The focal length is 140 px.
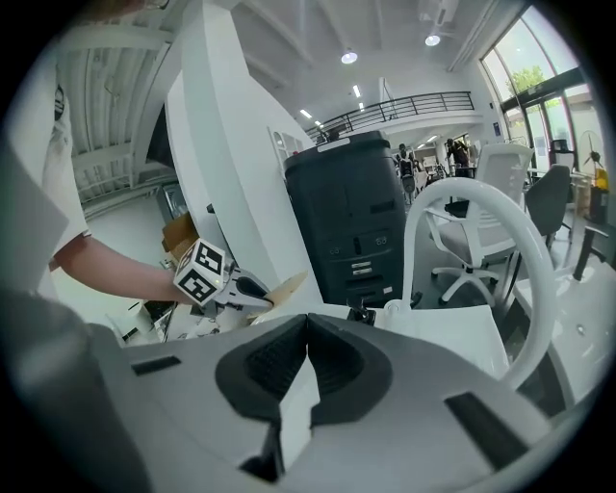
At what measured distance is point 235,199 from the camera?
442 mm

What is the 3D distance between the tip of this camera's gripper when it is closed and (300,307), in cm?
41.0

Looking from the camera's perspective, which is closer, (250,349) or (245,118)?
(250,349)

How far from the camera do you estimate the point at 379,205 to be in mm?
594

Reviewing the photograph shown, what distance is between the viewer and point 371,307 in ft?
2.590

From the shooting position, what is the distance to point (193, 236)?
120.0 cm

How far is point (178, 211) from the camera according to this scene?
1.543 m

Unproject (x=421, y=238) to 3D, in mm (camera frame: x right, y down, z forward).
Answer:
(1441, -78, 1569)

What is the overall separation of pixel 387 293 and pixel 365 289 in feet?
0.444

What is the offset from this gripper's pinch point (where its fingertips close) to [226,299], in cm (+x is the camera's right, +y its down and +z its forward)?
(-13.9, 4.7, 12.6)

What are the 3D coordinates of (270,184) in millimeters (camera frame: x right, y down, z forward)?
(-142, -232, 529)

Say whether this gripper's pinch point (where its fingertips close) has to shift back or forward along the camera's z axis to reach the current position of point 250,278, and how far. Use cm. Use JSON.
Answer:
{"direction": "forward", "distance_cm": 20.3}

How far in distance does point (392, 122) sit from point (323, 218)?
19.112 ft

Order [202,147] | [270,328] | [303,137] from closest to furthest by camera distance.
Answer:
1. [270,328]
2. [202,147]
3. [303,137]

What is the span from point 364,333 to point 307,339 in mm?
47

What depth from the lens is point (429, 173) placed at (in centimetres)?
362.6

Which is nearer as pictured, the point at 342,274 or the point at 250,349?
the point at 250,349

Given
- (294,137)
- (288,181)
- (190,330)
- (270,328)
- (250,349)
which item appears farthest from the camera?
(294,137)

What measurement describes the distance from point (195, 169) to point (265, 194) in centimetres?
112.6

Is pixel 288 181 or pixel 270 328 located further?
pixel 288 181

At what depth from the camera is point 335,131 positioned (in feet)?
15.696

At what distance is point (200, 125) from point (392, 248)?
969mm

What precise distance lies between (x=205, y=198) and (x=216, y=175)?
936 millimetres

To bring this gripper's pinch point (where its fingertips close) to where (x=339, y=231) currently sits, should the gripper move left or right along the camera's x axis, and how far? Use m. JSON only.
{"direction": "right", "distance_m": 0.156}

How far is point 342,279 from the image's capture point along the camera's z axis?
766mm

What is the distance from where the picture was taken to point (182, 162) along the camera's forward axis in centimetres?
92.9

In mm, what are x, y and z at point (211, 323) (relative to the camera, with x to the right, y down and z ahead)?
(-423, 346, 524)
